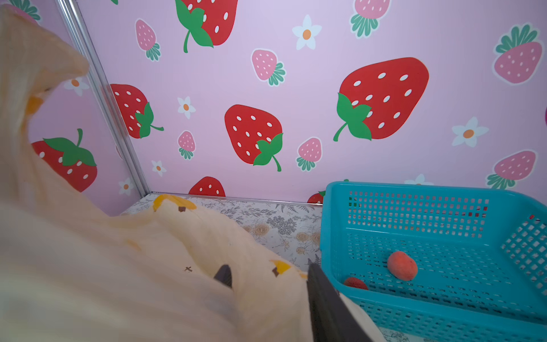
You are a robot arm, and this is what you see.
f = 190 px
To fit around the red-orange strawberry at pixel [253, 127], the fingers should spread 17.5 centimetres.
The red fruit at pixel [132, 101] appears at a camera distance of 63.4 centimetres.
